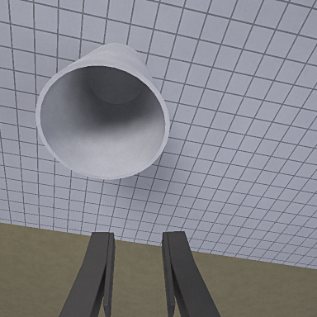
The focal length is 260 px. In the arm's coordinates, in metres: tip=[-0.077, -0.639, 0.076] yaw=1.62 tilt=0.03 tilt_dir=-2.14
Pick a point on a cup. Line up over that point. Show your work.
Cup: pixel (104, 114)
Going straight down, the gripper lands at: (140, 138)
Error right in the image ≈ -0.036 m
Error up in the image ≈ -0.001 m
Image right, in the arm's axes = (cos(yaw), sin(yaw)) = (cos(1.62), sin(1.62)) = (-0.049, 0.999)
Image up, in the arm's axes = (-sin(yaw), cos(yaw)) = (-0.999, -0.049)
Move = error right · image right + error up · image up = -0.036 · (-0.049, 0.999) + (-0.001) · (-0.999, -0.049) = (0.003, -0.036) m
New position = tip + move = (-0.077, -0.639) + (0.003, -0.036) = (-0.074, -0.675) m
Length of the move = √(0.003² + (-0.036)²) = 0.036 m
Lined up to begin with (within 0.02 m)? 0.036 ≥ 0.02, so no
